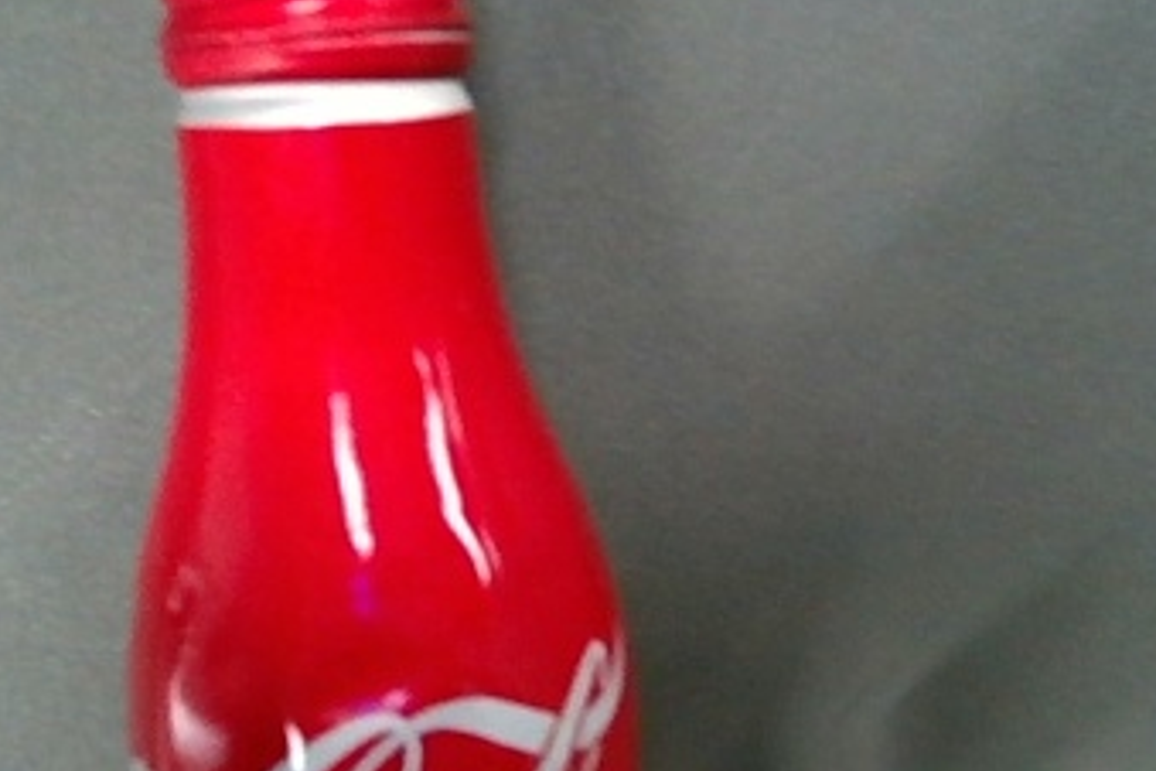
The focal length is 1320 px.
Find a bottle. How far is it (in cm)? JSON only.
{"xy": [383, 711], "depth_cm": 11.3}
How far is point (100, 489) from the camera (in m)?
0.16
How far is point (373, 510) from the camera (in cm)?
11.3
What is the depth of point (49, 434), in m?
0.16
